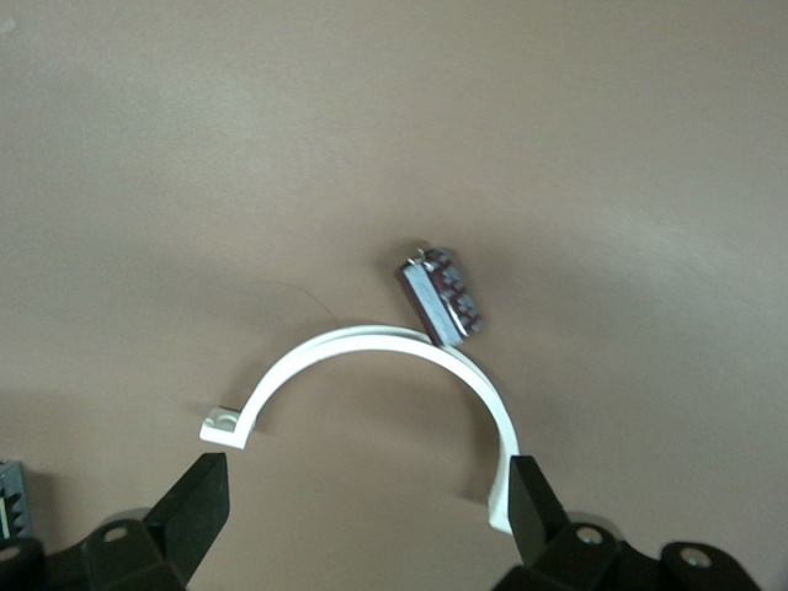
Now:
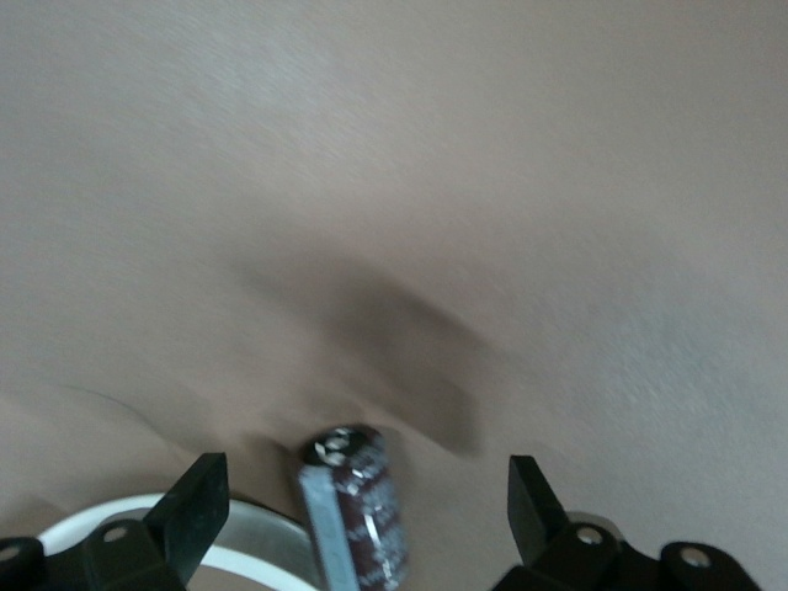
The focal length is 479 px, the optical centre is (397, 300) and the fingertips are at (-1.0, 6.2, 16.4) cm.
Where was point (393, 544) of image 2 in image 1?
[469, 303]
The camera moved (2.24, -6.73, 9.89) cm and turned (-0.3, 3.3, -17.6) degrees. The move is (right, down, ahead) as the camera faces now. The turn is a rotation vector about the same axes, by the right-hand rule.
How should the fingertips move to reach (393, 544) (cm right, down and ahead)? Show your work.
Match in image 1: (469, 303)
Lens distortion: small
Without the rotation = (469, 303) rotated by (0.3, -3.3, 17.6) degrees = (438, 318)
Shift in y = 318 - 544 = -226 px
Pixels from centre = 318 - 300 = 18 px
Depth = (focal length * move down - pixels from centre * move ahead) / shift = (479 * (-6.73) - 18 * 9.89) / (-226) = (-3223.67 - 178.02) / (-226) = -3401.69 / (-226) = 15.1 cm
Right of the camera = (x - centre x) * depth / focal length = (393 - 397) * 15.1 / 479 = -0.1 cm
Down from the camera = (y - centre y) * depth / focal length = (544 - 300) * 15.1 / 479 = 7.7 cm
From the fingertips = (right, down, depth) - fingertips = (-0.1, 7.7, 15.1) - (-1.0, 6.2, 16.4) = (0.9, 1.5, -1.3) cm
Between the fingers? maybe
